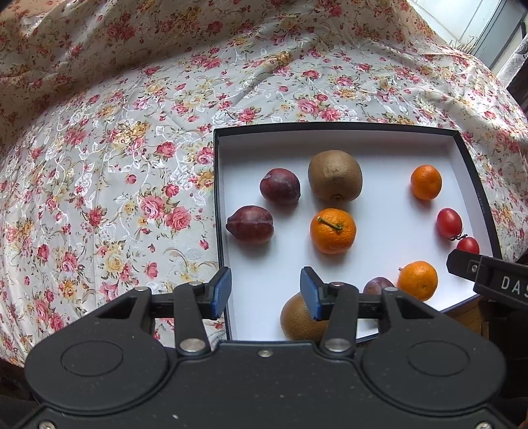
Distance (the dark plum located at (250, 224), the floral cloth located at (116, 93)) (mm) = 325
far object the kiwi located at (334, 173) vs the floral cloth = floral cloth
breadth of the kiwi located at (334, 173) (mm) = 52
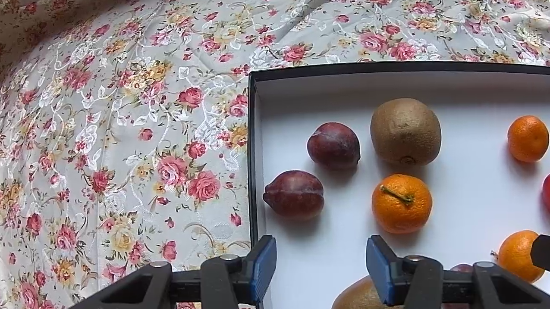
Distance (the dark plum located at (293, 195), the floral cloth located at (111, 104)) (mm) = 226
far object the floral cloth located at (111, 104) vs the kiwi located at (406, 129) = floral cloth
